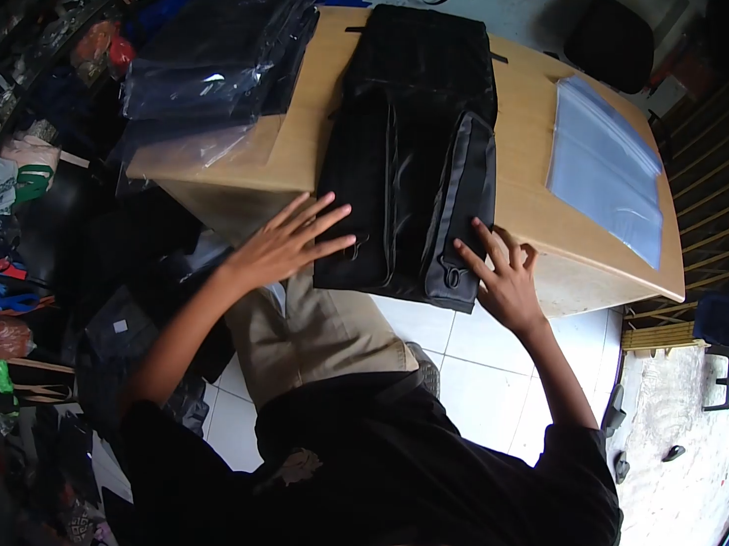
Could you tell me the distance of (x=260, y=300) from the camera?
26.07 inches

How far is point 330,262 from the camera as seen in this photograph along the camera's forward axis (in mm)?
409

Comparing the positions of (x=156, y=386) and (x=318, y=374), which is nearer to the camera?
(x=156, y=386)

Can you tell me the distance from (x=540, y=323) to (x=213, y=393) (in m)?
1.219

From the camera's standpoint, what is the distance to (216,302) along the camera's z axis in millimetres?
371

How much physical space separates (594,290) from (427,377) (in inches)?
18.14

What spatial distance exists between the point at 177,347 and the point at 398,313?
939 millimetres

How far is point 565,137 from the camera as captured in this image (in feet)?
1.482

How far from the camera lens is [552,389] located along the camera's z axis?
1.195 feet

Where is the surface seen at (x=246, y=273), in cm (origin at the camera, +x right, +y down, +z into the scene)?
(-15.3, 0.0, 37.7)

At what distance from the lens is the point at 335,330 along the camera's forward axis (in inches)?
20.37

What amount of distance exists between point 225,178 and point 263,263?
172mm

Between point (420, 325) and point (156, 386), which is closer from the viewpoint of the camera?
point (156, 386)

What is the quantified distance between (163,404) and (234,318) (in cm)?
34.7

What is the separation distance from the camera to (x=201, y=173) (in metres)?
0.430

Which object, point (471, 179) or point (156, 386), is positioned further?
point (471, 179)

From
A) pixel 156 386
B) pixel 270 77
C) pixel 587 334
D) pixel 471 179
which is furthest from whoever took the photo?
pixel 587 334

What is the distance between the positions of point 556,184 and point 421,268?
0.302 meters

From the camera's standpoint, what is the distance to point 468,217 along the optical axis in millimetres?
400

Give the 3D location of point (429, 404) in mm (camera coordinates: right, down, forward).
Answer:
(102, 207, 443)

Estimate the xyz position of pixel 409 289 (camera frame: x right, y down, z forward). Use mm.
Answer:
(64, 24, 434)

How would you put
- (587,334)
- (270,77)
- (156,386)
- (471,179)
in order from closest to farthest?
(156,386) < (471,179) < (270,77) < (587,334)

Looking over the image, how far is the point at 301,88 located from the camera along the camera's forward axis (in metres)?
0.469
